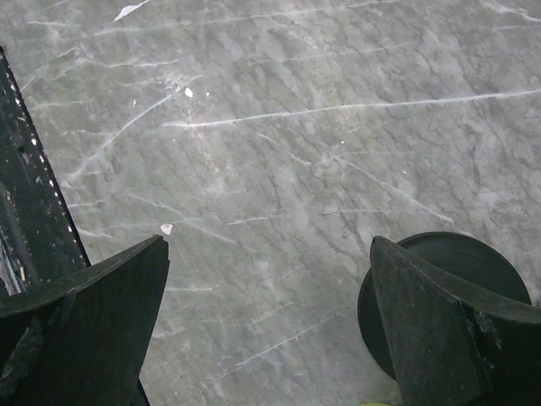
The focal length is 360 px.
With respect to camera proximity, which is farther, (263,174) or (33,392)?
(263,174)

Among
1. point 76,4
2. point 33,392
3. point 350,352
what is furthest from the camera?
point 76,4

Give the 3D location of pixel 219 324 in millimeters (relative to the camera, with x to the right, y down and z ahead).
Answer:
(-38, 91, 268)

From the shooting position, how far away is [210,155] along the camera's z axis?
27.0 centimetres

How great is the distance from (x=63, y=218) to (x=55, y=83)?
0.369ft

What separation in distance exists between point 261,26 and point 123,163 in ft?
0.494

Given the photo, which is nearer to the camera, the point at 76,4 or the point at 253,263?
the point at 253,263

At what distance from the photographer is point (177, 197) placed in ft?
0.903

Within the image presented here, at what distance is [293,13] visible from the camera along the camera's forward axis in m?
0.260

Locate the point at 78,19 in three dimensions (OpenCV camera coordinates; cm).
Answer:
(-15.8, -15.1, 29.3)

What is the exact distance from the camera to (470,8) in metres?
0.237

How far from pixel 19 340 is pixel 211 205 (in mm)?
203

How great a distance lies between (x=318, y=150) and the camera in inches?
10.05

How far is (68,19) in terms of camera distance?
29.4 centimetres

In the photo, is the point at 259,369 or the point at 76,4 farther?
the point at 76,4

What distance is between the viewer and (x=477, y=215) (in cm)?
23.5

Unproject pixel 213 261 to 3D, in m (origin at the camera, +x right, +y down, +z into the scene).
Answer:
(-0.043, 0.044, 0.269)

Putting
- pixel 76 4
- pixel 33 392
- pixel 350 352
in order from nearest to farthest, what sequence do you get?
pixel 33 392 < pixel 350 352 < pixel 76 4

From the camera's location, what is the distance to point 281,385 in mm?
259

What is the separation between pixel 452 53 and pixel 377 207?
118 mm

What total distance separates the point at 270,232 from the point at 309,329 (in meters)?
0.076

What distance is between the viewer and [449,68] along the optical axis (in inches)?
9.42

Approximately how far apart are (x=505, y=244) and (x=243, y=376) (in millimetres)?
208
